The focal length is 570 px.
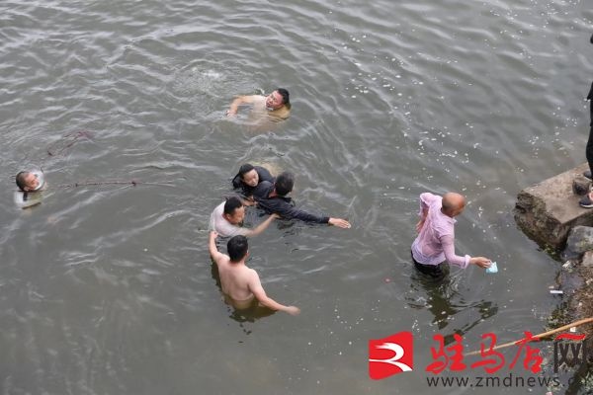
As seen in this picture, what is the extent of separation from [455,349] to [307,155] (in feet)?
15.0

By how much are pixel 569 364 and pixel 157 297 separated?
5858mm

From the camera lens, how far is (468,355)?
7.93m

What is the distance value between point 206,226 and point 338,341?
3.04 metres

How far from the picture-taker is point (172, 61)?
42.7 feet

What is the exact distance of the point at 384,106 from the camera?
11.9 m

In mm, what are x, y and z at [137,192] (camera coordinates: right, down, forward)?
(-2822, -97, 10195)

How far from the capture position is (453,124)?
11547 mm

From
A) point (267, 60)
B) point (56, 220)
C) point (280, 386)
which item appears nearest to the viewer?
point (280, 386)

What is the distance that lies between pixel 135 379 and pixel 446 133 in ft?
24.0

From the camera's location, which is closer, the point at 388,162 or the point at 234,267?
the point at 234,267

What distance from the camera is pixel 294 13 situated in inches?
567

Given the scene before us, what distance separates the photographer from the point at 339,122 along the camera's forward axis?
11562 mm

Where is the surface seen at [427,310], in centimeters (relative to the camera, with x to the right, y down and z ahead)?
(194, 168, 849)

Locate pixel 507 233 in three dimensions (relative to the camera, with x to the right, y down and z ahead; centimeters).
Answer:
(355, 61, 963)

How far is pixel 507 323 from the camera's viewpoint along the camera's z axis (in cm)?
831

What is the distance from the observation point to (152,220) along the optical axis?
973cm

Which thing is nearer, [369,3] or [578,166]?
[578,166]

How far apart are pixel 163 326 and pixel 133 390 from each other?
1030 millimetres

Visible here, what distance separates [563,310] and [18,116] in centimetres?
1059

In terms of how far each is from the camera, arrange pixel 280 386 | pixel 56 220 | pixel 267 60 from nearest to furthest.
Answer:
1. pixel 280 386
2. pixel 56 220
3. pixel 267 60

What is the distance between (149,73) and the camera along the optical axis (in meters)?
12.6

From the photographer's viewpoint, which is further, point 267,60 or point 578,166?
point 267,60
